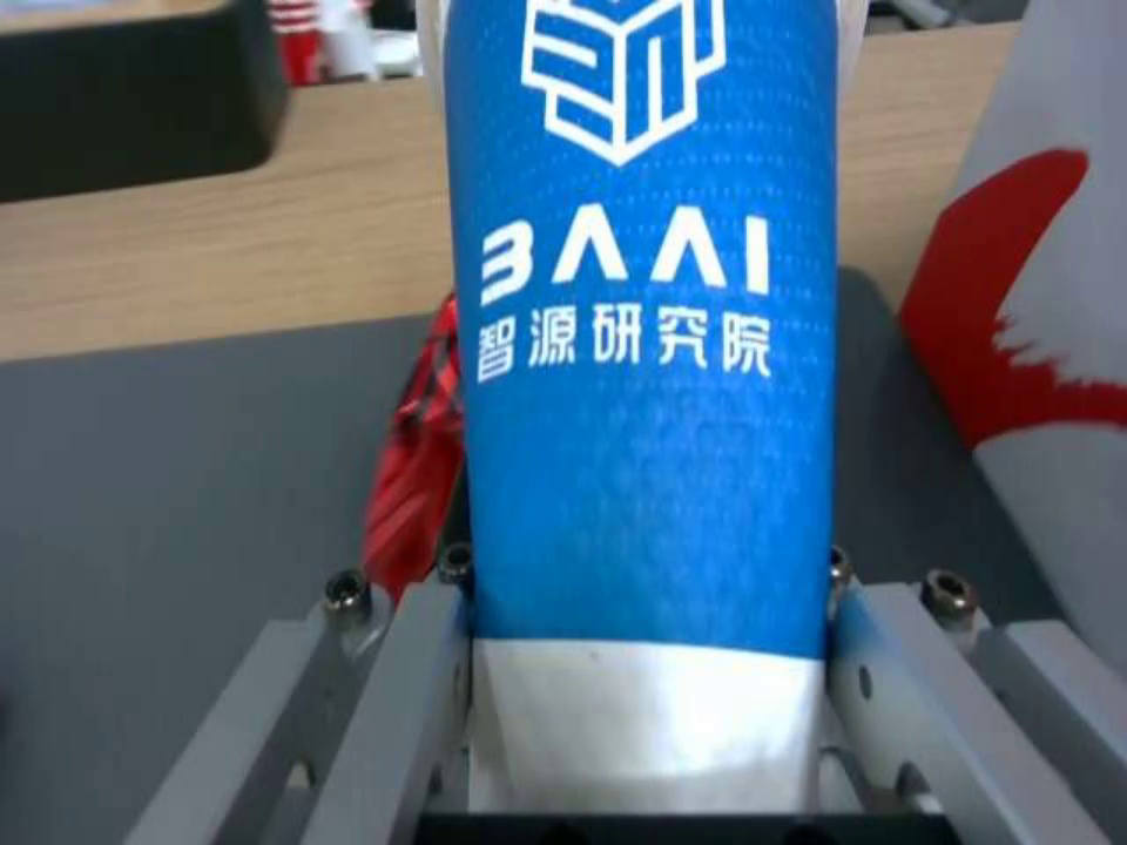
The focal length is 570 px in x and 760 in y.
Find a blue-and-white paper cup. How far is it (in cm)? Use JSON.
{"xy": [643, 197], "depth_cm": 8.3}
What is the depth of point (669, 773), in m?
0.077
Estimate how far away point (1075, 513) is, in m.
0.184
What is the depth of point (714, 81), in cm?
8.2
